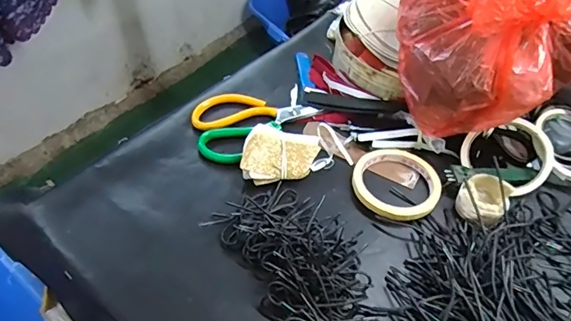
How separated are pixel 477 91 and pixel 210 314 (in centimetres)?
34.1

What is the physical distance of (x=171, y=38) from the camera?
1.558 m

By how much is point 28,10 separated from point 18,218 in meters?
0.782

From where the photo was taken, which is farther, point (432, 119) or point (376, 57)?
point (376, 57)

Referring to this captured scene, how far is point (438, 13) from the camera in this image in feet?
1.577

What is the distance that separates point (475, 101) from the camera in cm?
47.6

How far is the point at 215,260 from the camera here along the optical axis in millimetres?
444

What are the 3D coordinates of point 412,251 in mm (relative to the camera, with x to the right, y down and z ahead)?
(128, 92, 458)

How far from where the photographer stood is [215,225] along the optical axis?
0.458m

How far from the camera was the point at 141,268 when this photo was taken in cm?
44.0

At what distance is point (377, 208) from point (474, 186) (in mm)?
104

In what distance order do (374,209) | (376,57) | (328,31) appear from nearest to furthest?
(374,209)
(376,57)
(328,31)

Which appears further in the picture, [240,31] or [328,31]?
[240,31]

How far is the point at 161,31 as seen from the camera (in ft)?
4.938

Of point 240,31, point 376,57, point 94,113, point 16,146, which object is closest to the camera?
point 376,57

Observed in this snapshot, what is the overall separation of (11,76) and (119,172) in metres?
0.921

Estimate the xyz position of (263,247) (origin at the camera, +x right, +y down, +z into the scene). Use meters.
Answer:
(-0.021, 0.083, 0.436)

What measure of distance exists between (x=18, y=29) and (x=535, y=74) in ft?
3.531

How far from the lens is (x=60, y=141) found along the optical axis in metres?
1.424

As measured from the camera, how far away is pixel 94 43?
1333mm

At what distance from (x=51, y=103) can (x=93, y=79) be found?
143mm

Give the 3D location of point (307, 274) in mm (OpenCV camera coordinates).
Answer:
(20, 103, 410)
